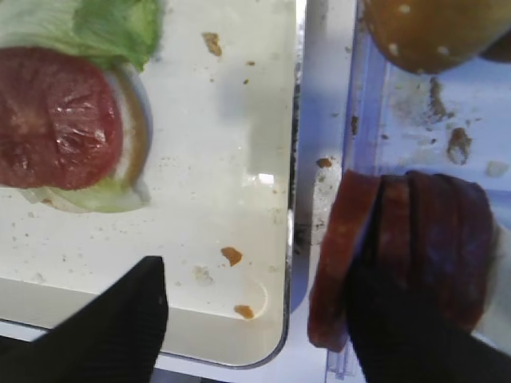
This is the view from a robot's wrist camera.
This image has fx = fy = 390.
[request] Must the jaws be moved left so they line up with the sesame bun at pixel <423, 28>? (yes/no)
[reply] No.
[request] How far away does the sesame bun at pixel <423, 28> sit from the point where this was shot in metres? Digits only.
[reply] 0.085
